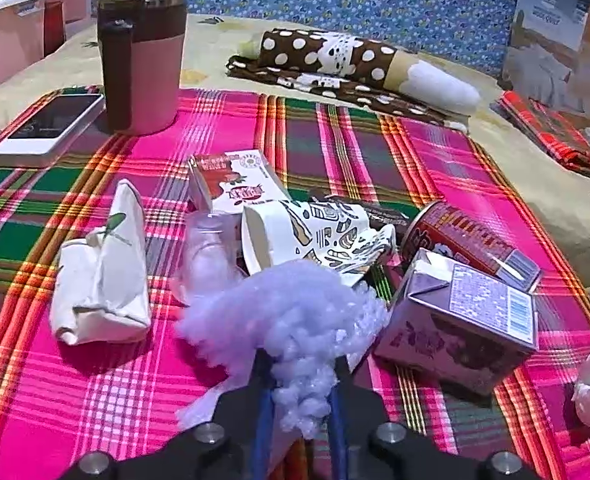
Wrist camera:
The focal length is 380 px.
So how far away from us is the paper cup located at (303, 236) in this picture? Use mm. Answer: Estimated at 202 millimeters.
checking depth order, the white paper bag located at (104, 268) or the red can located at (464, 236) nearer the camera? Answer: The white paper bag is nearer the lens.
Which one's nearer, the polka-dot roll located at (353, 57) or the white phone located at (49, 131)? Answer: Going with the white phone.
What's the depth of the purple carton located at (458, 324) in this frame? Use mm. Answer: 154 millimeters.
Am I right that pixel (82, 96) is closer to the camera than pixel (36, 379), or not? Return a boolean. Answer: false
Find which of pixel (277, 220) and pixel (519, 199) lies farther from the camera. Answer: pixel (519, 199)
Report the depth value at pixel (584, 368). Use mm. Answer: Looks like 176 millimeters.
